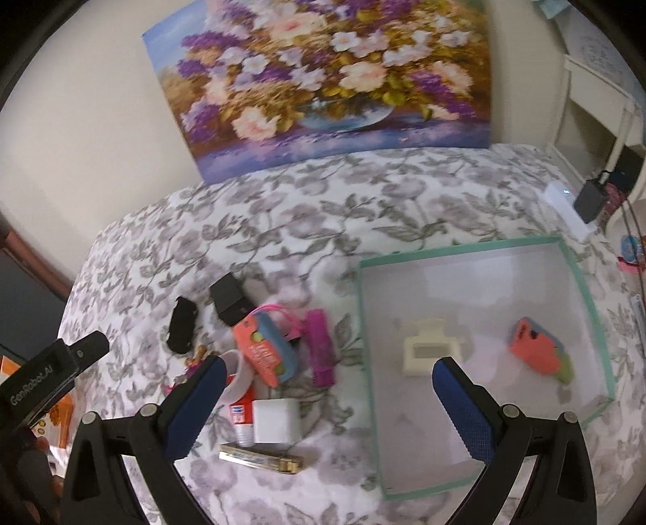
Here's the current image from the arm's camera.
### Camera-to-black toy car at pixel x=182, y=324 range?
27.1 cm

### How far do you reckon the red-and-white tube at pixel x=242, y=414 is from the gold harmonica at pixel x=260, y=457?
4.7 cm

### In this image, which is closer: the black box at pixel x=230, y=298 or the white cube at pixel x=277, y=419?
the white cube

